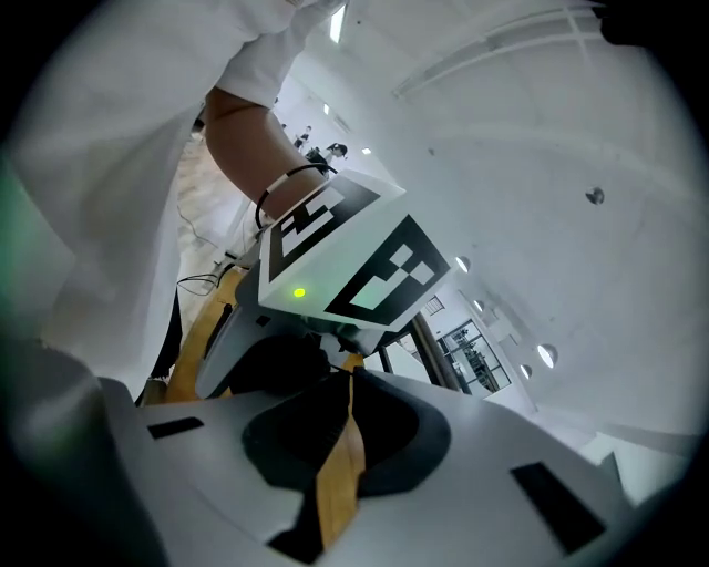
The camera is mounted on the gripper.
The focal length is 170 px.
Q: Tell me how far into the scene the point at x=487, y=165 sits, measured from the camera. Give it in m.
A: Somewhere near 2.066 meters.
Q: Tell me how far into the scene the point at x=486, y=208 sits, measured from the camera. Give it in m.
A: Somewhere near 2.800 meters.
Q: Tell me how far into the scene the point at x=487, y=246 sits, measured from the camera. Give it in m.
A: Somewhere near 3.543 meters.
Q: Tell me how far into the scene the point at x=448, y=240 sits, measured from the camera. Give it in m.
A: Somewhere near 4.833 meters.
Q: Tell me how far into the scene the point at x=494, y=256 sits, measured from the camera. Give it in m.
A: Somewhere near 3.547 meters.
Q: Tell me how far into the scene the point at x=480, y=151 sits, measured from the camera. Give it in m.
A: Somewhere near 1.984 meters.
